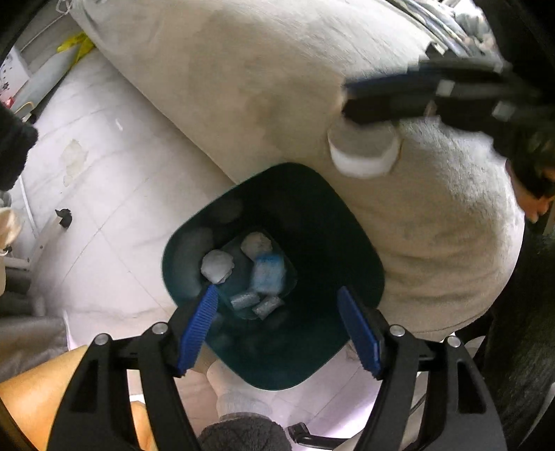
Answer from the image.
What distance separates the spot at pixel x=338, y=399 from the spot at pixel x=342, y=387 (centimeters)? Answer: 4 centimeters
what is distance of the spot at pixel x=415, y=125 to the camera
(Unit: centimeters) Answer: 13 centimeters
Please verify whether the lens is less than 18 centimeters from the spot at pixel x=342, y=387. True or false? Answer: False
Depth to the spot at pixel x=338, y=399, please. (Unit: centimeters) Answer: 43 centimeters
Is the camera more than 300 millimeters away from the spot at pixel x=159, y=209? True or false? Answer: True
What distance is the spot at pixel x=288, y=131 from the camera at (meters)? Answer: 0.21 meters
